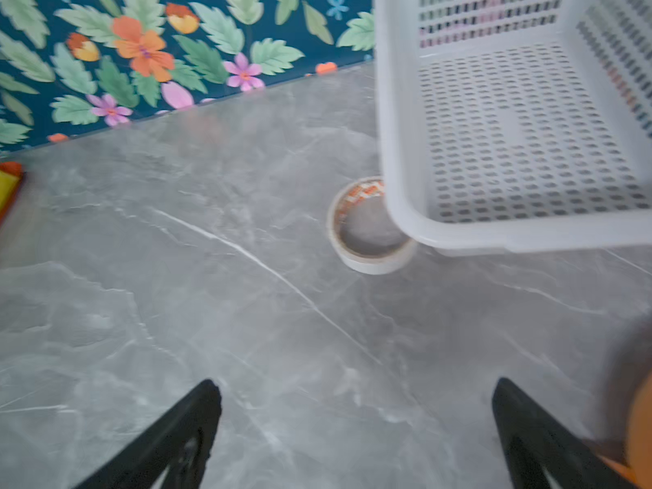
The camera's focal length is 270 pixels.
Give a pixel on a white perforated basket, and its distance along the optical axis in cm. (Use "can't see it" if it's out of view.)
494,236, 13 cm
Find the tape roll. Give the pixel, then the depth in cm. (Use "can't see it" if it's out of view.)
364,258, 24 cm
